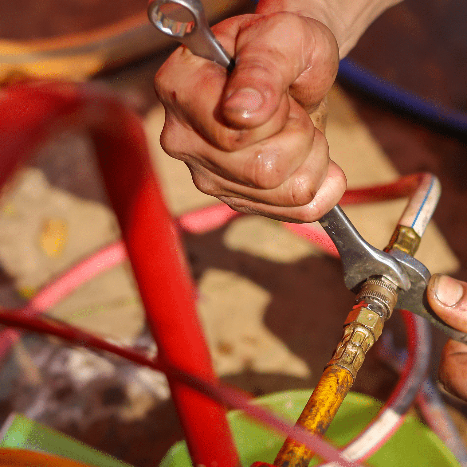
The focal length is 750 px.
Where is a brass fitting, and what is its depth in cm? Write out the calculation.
Pixel: (365, 323)
Opposite edges: (343, 367), (386, 279)
Span in the image = sqrt((386 - 343)**2 + (367 - 279)**2) = 98 px
Physical span ~ 4.6 cm
Depth = focal length * physical span / span in the image = 750 * 4.6 / 98 = 35.2 cm
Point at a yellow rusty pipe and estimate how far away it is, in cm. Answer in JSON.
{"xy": [347, 358], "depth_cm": 33.7}
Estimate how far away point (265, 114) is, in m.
0.312
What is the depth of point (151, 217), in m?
0.358
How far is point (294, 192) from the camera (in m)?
0.344
